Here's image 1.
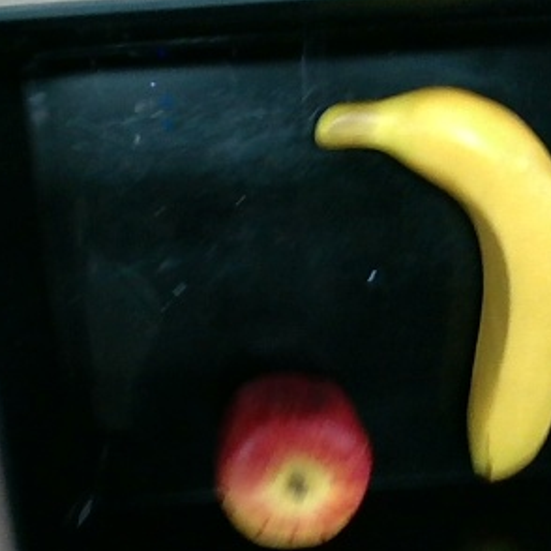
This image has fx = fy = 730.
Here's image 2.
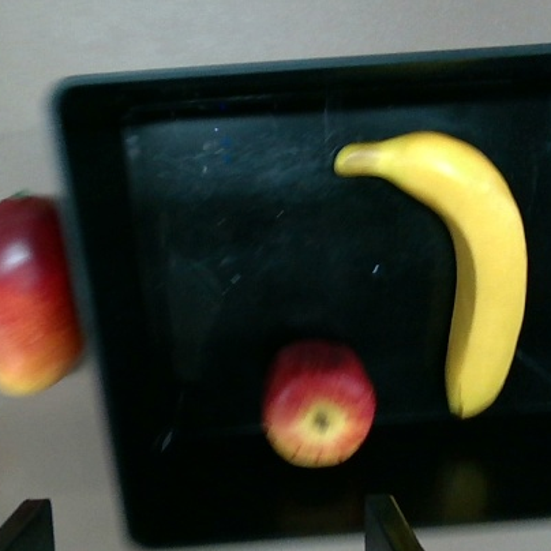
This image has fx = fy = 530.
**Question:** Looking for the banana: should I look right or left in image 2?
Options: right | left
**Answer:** right

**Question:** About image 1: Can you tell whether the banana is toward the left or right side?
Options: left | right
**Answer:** right

